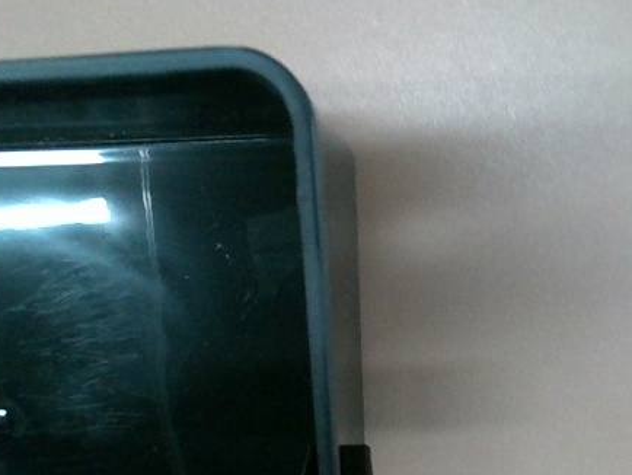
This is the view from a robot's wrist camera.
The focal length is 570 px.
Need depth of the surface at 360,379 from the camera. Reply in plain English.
Relative to the camera, the surface at 360,379 sits at a depth of 20.5 cm.
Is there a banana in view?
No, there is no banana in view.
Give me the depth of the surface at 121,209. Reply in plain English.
Relative to the camera, the surface at 121,209 sits at a depth of 22.5 cm.
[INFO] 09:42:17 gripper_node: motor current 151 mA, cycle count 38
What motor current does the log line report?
The log line reports a motor current of 151 mA.
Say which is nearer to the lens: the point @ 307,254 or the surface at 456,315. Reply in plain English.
The point @ 307,254 and the surface at 456,315 differ in depth, and the closer of them is the point @ 307,254.
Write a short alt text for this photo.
Close-up of the rounded corner of a dark, glossy container on a pale surface.
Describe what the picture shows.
A dark container with a rounded rim and a scratched, shiny interior reflecting bright light sits against a plain beige surface.
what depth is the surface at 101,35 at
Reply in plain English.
From the lens, the surface at 101,35 is about 22.5 cm away.
